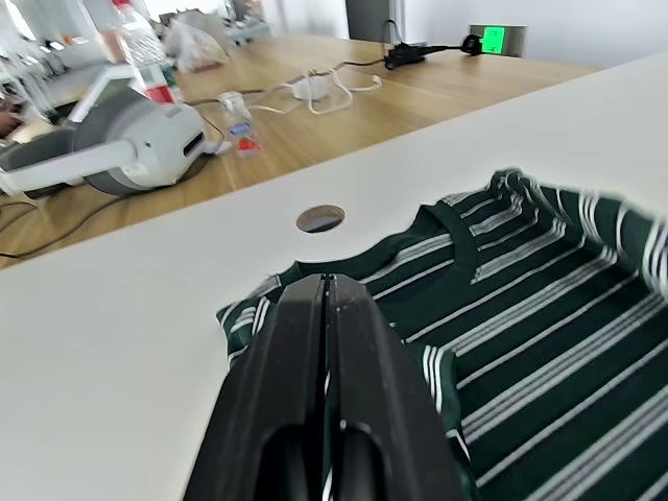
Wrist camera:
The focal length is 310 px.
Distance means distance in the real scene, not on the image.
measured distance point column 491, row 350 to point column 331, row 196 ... 0.24 m.
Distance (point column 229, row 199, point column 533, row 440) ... 0.39 m.
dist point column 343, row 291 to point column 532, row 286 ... 0.19 m.
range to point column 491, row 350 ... 0.19 m.
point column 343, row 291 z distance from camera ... 0.08 m.
